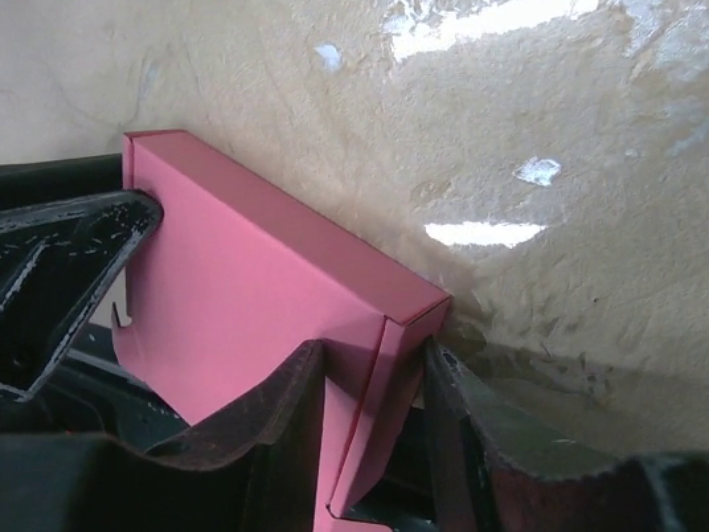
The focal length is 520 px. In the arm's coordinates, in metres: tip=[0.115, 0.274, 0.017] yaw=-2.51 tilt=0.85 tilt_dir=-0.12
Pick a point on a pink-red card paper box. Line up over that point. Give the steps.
Pink-red card paper box: pixel (245, 274)
Spot straight below the gripper: (376, 351)
Gap right in the image ≈ -0.042 m
Gap up in the image ≈ 0.017 m
Image right, in the arm's axes = (cos(yaw), sin(yaw)) = (cos(-2.51), sin(-2.51)) = (-0.807, -0.590)
Image up, in the arm's axes = (-sin(yaw), cos(yaw)) = (0.590, -0.807)
Move = gap right · image right + gap up · image up = -0.042 · (-0.807, -0.590) + 0.017 · (0.590, -0.807) = (0.044, 0.011) m
Goal = tip + move = (0.115, 0.274) + (0.044, 0.011) = (0.159, 0.285) m
Length of the move = √(0.044² + 0.011²) = 0.045 m
Lined up to begin with (within 0.02 m)? 0.045 ≥ 0.02, so no
